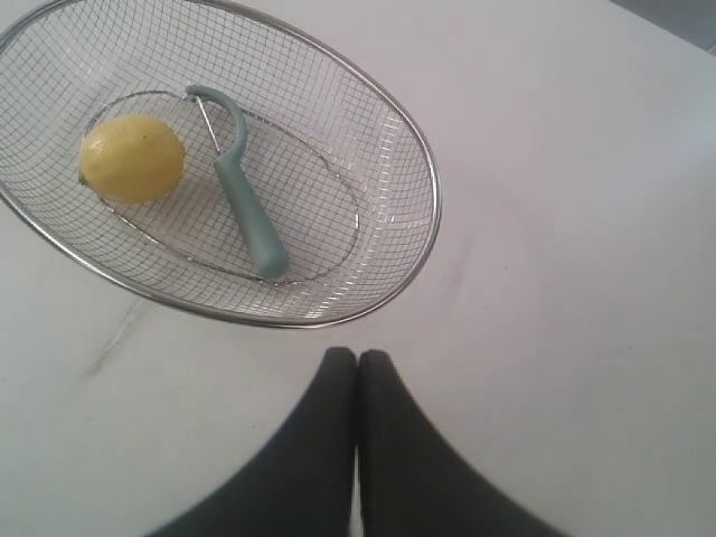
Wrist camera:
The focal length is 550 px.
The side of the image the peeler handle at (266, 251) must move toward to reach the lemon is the left.
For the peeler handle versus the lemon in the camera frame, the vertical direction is down.
